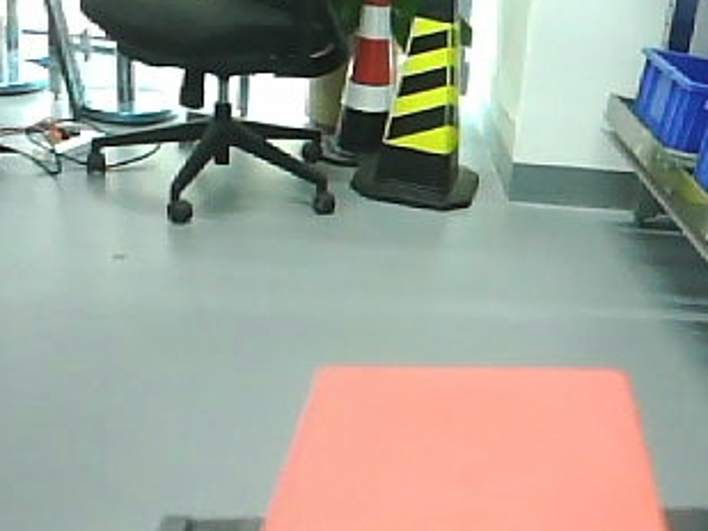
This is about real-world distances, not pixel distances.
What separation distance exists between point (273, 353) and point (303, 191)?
90.4cm

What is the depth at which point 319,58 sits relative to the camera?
2.873 m

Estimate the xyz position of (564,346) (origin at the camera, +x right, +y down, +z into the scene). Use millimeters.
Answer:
(433, 167, 2305)

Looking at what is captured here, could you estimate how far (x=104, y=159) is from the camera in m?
3.037

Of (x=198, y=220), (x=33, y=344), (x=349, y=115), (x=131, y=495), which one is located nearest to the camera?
(x=131, y=495)

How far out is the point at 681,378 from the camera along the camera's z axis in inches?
87.14

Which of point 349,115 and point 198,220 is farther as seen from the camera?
point 349,115

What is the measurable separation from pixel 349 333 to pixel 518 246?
2.174 feet

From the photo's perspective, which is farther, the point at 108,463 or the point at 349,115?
the point at 349,115

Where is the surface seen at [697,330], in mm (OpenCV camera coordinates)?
(742, 141, 2406)

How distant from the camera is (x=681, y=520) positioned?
10.1 cm

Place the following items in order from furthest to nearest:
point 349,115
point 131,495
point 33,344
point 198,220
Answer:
point 349,115, point 198,220, point 33,344, point 131,495

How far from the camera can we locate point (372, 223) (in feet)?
9.377

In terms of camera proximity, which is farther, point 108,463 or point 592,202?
point 592,202

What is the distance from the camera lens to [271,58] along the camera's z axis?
2.740m

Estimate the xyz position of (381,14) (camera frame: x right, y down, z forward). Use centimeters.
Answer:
(7.8, -69.8, 317.2)

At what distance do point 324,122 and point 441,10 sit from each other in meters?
0.771

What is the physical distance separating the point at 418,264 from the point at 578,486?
255.3 cm

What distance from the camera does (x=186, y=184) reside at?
2.812 meters

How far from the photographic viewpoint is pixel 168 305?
7.763 feet

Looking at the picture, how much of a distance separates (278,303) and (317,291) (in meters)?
0.101

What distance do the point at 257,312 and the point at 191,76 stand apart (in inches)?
31.10

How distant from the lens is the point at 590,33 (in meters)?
2.872
